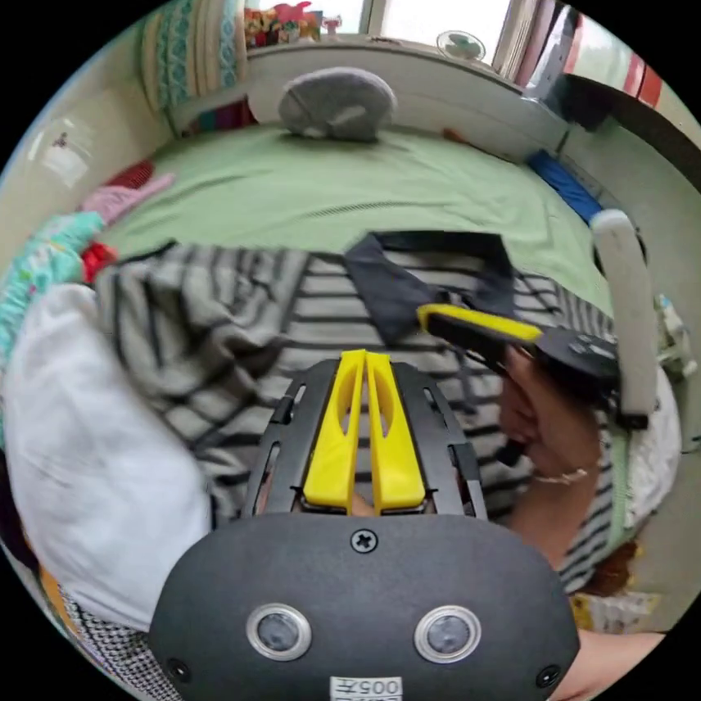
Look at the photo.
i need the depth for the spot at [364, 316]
0.306 metres.
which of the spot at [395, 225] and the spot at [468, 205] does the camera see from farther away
The spot at [468, 205].
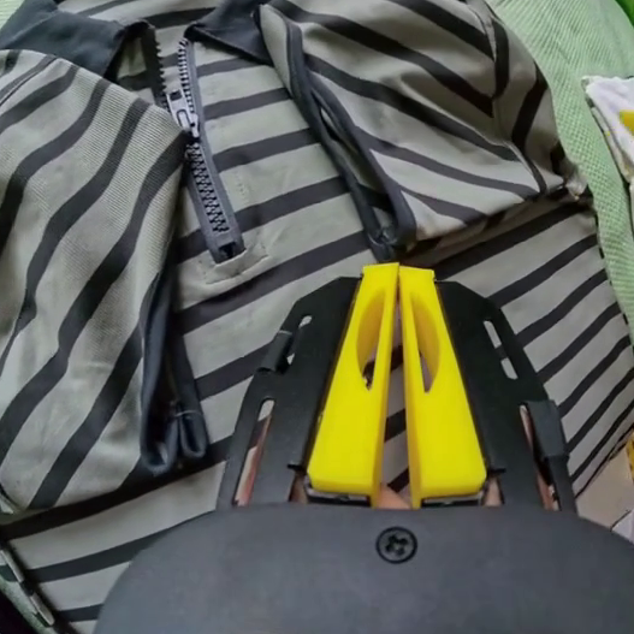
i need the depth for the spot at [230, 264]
0.196 metres.
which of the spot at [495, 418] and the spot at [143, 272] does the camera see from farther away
The spot at [143, 272].
